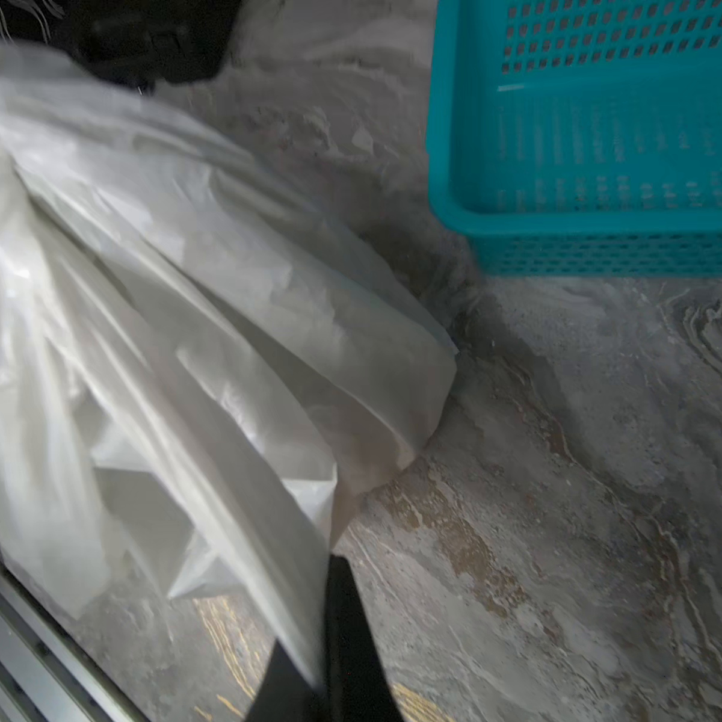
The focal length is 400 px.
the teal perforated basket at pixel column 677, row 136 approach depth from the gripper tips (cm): 31.5
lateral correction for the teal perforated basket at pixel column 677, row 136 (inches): 11.1 right
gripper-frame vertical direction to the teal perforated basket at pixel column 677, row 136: up
